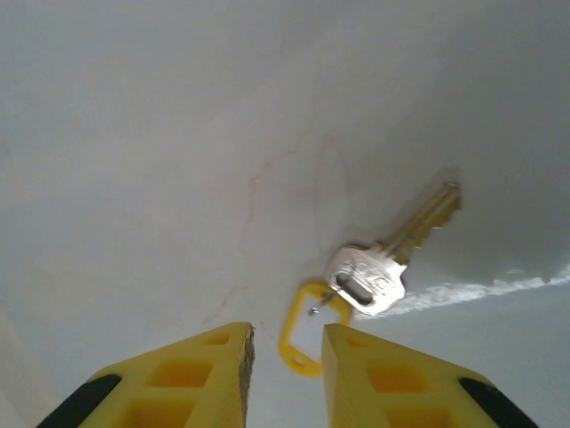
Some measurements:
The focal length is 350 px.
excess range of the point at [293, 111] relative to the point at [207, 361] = 3.7 centimeters
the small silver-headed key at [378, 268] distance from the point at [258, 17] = 8.4 centimeters
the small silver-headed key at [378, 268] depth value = 11.1 centimeters
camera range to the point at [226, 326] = 8.6 centimeters
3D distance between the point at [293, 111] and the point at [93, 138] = 10.1 centimeters
